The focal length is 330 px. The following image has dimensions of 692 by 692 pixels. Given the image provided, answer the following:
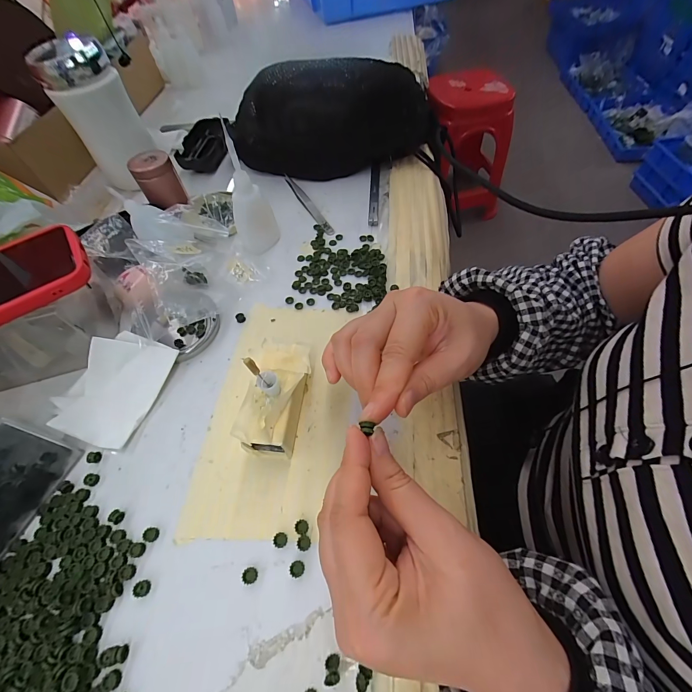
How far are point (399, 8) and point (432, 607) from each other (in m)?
1.14

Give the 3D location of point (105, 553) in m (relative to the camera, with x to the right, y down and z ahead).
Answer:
(-0.158, 0.136, 0.215)

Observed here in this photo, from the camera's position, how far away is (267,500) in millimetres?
230

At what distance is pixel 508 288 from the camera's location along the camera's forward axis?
252 millimetres

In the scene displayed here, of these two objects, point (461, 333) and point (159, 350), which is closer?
point (461, 333)

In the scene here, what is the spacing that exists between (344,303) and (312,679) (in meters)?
0.27

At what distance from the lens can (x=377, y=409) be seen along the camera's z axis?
0.563 feet

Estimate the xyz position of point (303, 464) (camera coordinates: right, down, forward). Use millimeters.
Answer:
(-32, 88, 242)

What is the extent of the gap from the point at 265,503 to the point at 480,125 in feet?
5.03

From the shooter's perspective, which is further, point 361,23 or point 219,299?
point 361,23

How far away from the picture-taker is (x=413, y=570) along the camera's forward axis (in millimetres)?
138

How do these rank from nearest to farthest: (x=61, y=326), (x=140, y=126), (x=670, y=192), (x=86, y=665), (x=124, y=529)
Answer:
1. (x=86, y=665)
2. (x=124, y=529)
3. (x=61, y=326)
4. (x=140, y=126)
5. (x=670, y=192)

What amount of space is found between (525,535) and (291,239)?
0.38 meters

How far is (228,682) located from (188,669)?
2.5cm

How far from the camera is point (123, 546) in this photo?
8.52 inches

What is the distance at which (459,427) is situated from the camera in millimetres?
249

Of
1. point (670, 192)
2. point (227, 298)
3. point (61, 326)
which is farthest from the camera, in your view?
point (670, 192)

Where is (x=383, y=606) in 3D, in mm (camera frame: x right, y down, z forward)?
(14, 98, 123)

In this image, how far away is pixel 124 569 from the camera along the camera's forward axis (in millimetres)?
209

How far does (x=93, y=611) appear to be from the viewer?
19.8cm

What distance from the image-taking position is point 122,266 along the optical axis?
34.1cm

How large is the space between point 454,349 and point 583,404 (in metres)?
0.13

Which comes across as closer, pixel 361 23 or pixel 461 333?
pixel 461 333
